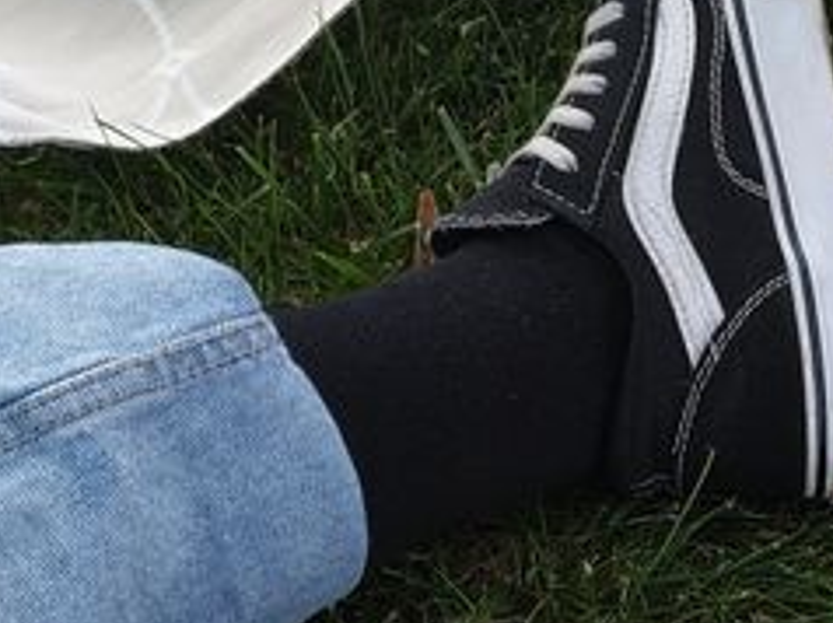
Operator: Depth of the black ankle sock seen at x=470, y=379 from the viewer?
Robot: 87.8 cm
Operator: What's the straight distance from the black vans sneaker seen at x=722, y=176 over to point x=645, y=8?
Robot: 6.2 cm
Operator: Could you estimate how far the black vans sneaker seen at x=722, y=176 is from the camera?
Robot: 91.4 cm
